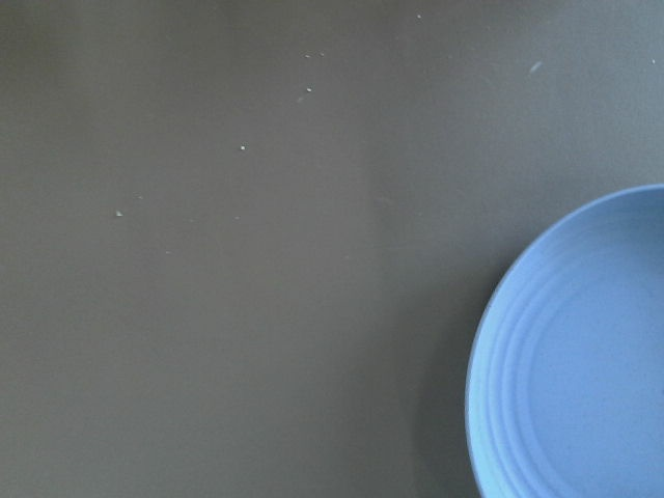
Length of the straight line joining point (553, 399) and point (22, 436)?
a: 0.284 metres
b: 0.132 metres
a
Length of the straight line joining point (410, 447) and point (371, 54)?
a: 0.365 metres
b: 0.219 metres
b
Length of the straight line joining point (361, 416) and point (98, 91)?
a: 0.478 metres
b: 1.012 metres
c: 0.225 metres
c
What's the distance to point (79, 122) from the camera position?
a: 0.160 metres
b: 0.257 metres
b
